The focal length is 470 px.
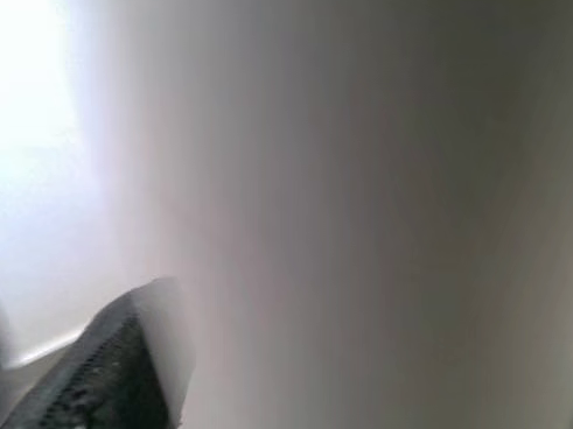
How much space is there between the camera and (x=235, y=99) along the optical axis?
88mm

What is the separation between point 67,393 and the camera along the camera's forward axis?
66 millimetres

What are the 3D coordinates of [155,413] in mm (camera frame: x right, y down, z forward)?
(-21, 32, 74)

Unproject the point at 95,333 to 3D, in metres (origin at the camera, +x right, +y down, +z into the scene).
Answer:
(-0.031, 0.019, 0.077)

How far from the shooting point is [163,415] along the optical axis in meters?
0.07

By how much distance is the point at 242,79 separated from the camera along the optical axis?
86 mm

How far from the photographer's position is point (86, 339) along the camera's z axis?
0.08m

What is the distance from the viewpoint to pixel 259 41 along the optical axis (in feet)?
0.27

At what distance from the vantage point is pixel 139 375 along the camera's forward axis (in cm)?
7.3

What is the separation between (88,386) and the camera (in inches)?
2.60

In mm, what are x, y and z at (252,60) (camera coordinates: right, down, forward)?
(-6, -27, 85)

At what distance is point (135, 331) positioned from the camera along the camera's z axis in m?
0.08
